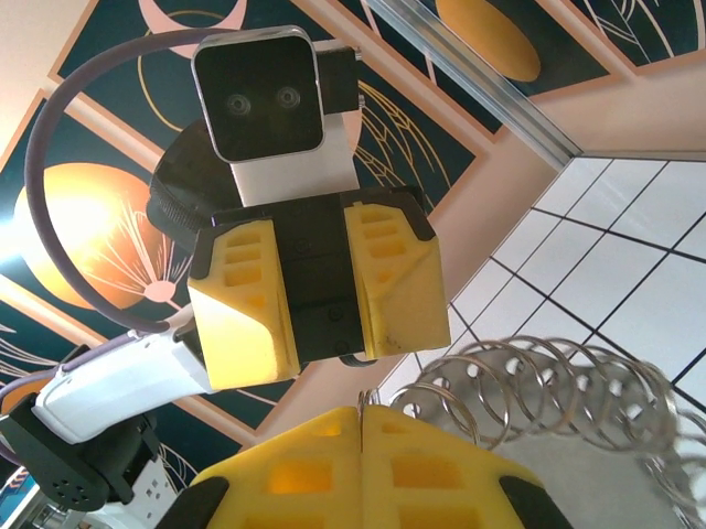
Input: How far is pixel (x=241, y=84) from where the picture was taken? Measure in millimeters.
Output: Estimated at 153 millimeters.
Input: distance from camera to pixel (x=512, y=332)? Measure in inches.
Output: 21.1 inches from the camera.
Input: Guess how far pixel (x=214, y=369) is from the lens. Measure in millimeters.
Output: 123 millimeters.
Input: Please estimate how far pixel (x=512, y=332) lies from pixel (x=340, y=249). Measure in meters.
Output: I get 0.419 meters.
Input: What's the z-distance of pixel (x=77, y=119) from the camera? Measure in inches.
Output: It's 27.2 inches away.
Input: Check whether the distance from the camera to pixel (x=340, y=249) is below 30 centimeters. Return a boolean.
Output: True
